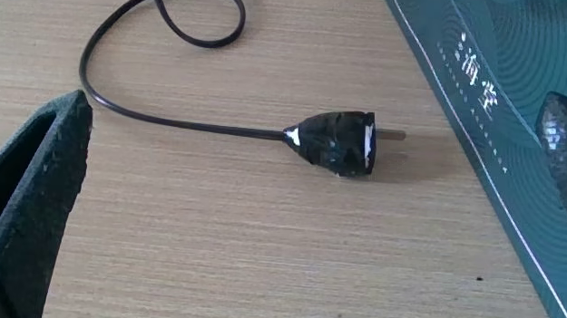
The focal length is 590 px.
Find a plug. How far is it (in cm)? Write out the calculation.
Position in the image: (333, 138)
Edges: (343, 111), (343, 176)
Size in pixels = 176 - 111 = 65 px
True size ≈ 3.1 cm
Distance from the camera = focal length × true size / size in pixels = 590 × 3.1 / 65 = 28.1 cm
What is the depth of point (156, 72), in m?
0.34
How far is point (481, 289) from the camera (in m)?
0.25
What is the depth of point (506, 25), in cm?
24.5
